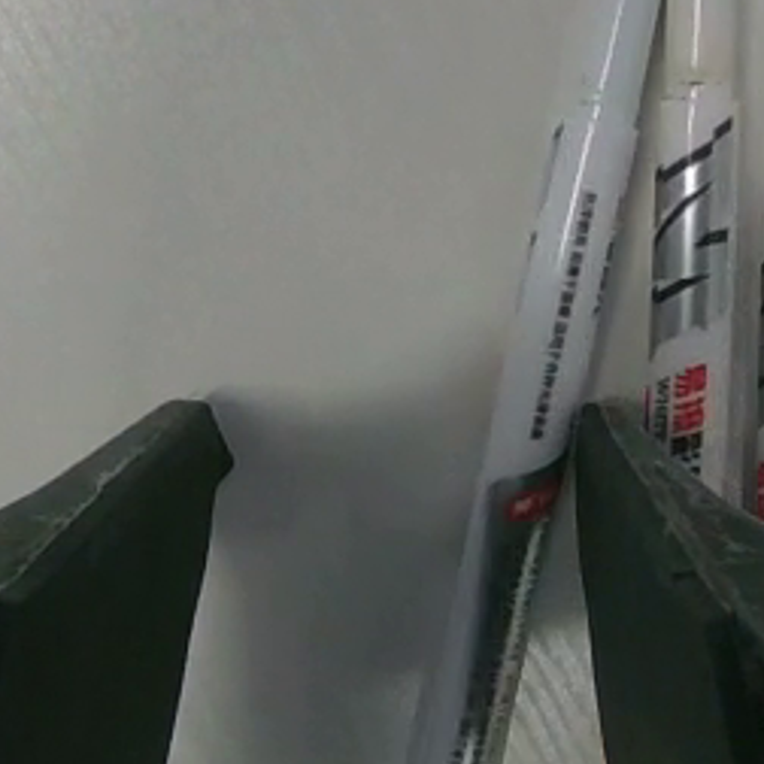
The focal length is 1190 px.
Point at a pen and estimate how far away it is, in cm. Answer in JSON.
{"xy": [459, 735], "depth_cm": 15.2}
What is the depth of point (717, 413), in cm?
15.2
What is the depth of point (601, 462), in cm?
12.7
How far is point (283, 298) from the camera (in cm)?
14.8
